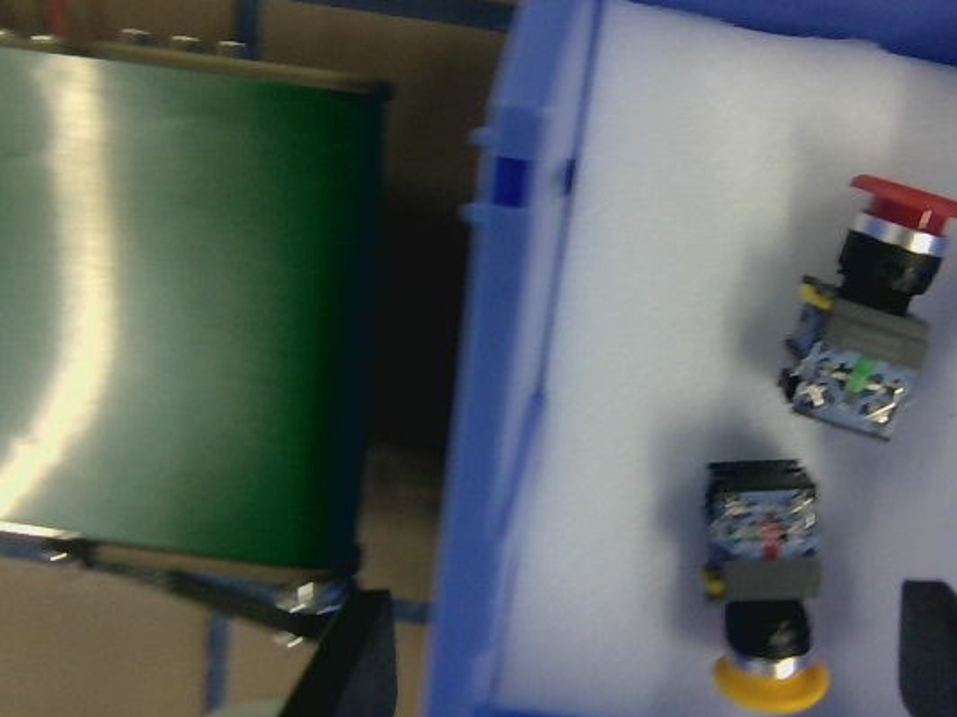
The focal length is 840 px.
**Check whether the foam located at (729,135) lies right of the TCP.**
Yes.

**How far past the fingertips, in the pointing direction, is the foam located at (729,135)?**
Estimated 15.6 cm.

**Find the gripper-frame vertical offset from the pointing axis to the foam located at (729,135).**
It's 10.2 cm up in the gripper's frame.

